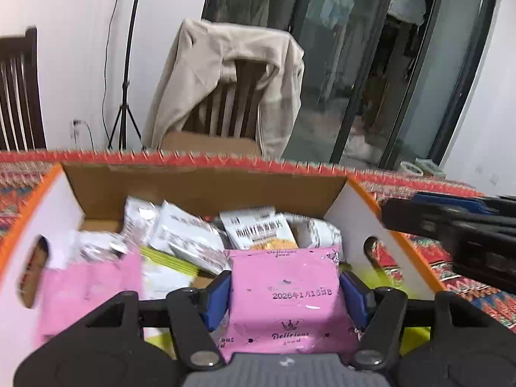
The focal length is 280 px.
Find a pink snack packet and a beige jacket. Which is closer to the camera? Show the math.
Pink snack packet: pixel (287, 300), depth ≈ 12.3 cm
Beige jacket: pixel (203, 51), depth ≈ 84.0 cm
Comparison: 12.3 < 84.0
Closer: pink snack packet
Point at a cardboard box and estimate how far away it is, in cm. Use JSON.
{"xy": [84, 197], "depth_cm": 23.2}
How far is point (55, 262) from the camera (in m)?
0.169
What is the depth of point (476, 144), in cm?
208.4
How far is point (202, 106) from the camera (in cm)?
97.4
